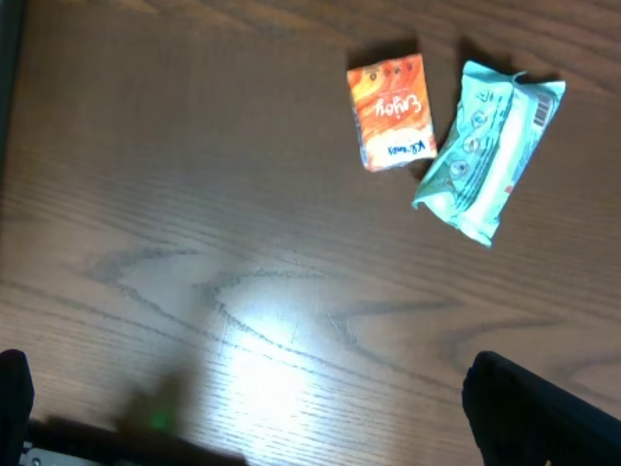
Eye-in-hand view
the depth at the package at 507,109 in millimeters?

320 mm

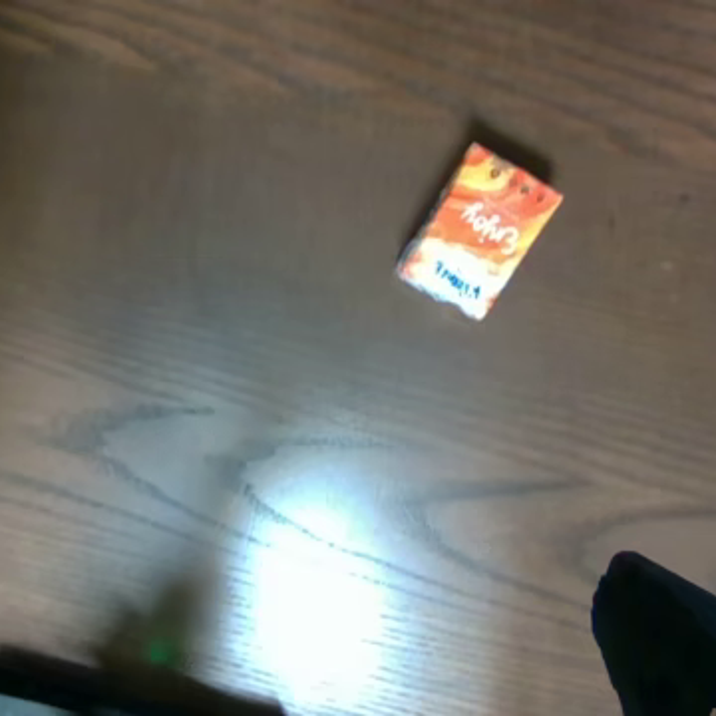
the depth at the orange box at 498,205 in millimeters?

314 mm

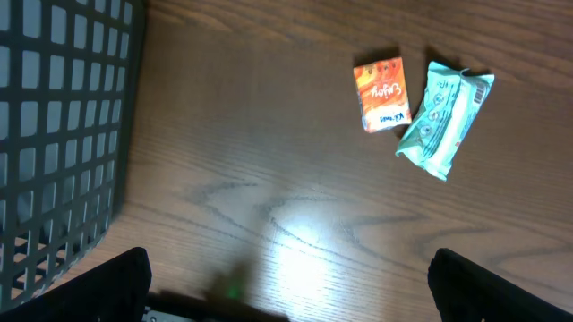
the depth at the package at 457,93 in millimeters?

320 mm

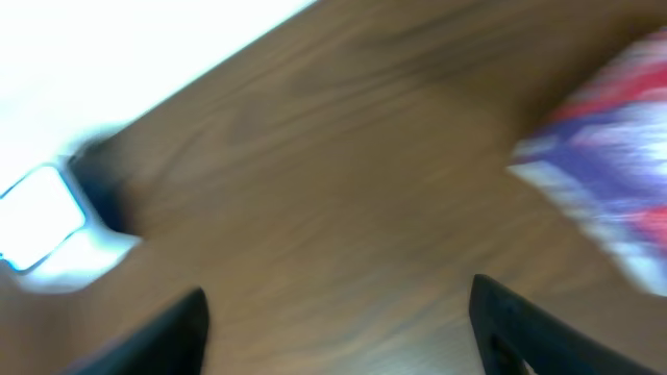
the depth at the purple-pink pack in millimeters?

212 mm

